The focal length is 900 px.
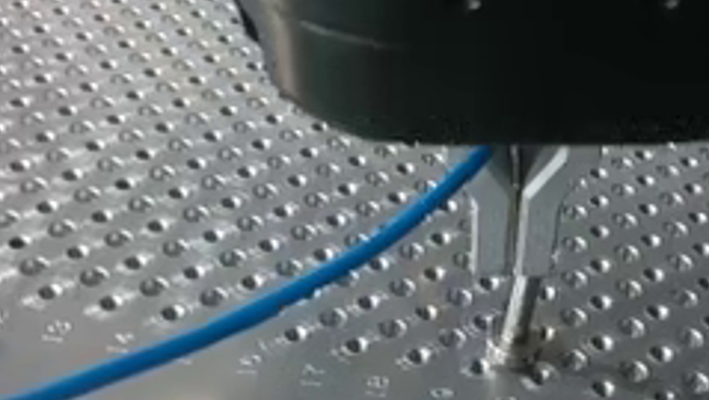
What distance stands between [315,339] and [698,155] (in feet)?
0.660

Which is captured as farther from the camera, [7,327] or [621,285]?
[621,285]

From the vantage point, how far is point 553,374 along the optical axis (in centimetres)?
28.2

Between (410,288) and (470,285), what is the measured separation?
0.021 meters

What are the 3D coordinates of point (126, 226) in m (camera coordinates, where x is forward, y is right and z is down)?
(0.328, -0.080, 0.010)

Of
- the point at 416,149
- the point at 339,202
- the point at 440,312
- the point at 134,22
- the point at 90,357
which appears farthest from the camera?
the point at 134,22

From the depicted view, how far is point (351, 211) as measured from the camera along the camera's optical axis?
0.342 metres

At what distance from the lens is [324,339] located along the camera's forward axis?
0.290m

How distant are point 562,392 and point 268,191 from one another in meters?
0.139

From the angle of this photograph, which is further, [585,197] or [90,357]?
[585,197]

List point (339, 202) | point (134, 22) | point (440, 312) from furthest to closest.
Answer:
point (134, 22) → point (339, 202) → point (440, 312)

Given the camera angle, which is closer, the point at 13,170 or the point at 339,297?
the point at 339,297

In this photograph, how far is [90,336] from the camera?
0.286 metres

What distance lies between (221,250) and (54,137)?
0.095m

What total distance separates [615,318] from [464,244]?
6.1 centimetres

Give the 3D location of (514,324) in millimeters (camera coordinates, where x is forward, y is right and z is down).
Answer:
(279, 50, 39)

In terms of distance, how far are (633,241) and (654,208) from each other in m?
0.027

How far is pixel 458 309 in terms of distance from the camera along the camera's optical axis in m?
0.303

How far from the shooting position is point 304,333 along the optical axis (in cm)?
29.2

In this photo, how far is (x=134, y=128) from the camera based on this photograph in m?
0.376

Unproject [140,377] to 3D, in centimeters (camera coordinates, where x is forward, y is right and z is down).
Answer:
(27.4, -6.3, 5.3)

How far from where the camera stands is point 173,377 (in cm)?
27.5

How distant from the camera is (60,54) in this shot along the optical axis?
420mm
